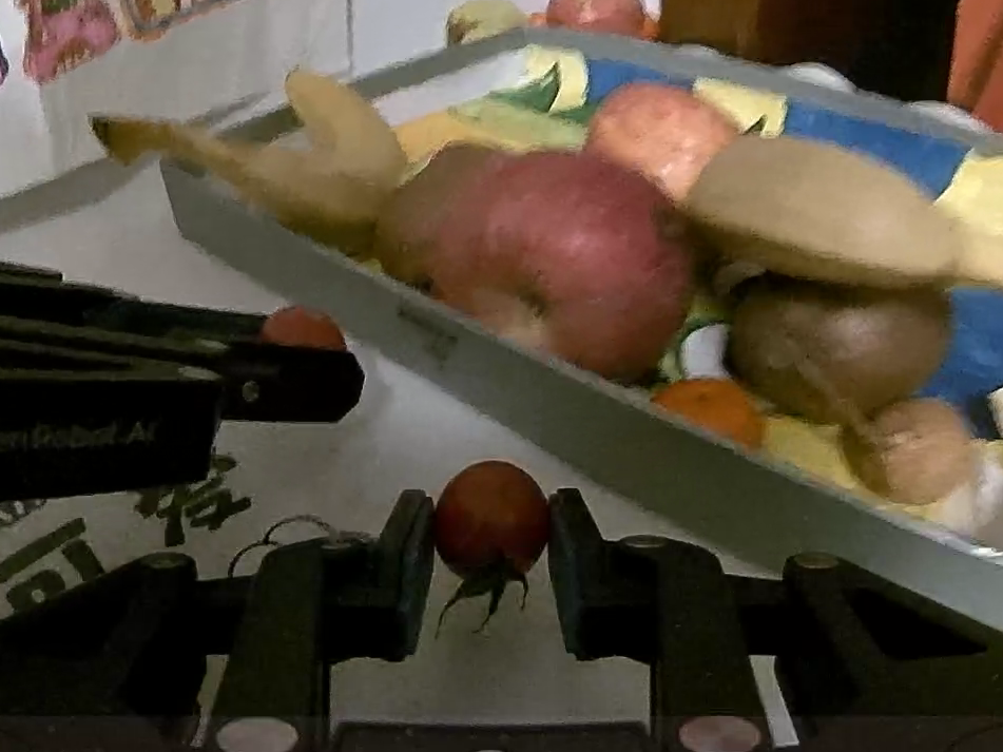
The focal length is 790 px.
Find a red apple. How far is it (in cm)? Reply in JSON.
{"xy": [565, 253], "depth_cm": 18.8}
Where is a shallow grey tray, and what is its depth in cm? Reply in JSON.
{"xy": [758, 509], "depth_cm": 15.8}
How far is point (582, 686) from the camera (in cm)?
15.3
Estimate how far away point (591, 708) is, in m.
0.148
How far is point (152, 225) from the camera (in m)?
0.346
